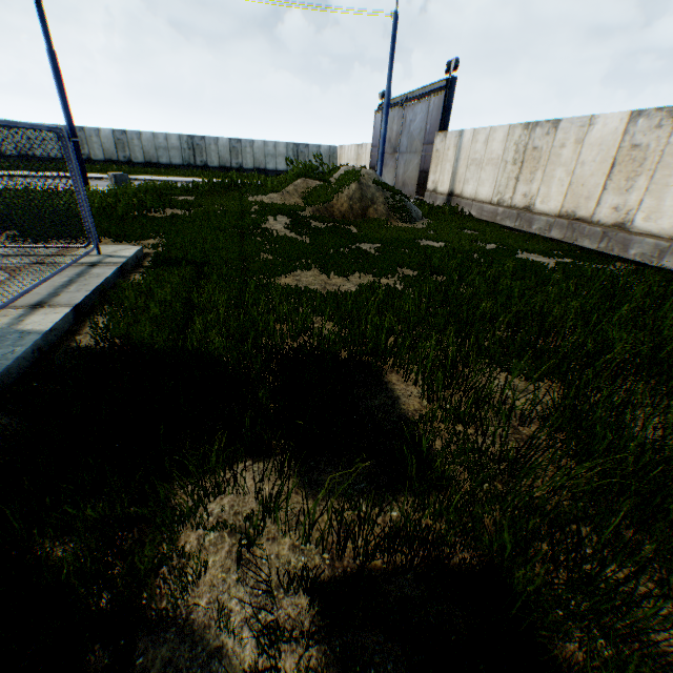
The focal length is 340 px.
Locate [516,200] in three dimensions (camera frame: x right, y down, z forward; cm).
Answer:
(711, -537, 1326)

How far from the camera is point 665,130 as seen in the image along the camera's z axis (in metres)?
8.47

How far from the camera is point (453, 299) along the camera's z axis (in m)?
5.54

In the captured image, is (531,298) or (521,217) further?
(521,217)

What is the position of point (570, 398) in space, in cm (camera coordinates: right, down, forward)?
(215, 56, 309)

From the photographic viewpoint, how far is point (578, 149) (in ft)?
35.0

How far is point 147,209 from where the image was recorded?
35.6 ft

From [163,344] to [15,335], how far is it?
63.3 inches

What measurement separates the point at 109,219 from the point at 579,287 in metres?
11.0

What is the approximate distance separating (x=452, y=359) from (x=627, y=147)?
1021cm

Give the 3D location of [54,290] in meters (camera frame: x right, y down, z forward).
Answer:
(-4.21, -0.68, 5.02)

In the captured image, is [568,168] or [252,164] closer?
[568,168]

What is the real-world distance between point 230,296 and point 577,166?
38.9 ft

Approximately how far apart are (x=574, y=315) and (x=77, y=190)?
28.6 feet

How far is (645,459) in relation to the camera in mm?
2570

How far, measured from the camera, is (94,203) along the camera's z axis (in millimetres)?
9328

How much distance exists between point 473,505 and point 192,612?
1.88 meters

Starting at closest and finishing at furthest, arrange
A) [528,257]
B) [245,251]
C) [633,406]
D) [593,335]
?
[633,406], [593,335], [245,251], [528,257]

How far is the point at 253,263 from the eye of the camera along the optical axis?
689cm

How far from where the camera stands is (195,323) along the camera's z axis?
4.36 m

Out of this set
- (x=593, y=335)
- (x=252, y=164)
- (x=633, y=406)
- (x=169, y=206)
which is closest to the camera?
(x=633, y=406)

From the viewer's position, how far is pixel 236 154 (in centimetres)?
3644

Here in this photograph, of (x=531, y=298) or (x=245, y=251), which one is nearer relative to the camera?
(x=531, y=298)
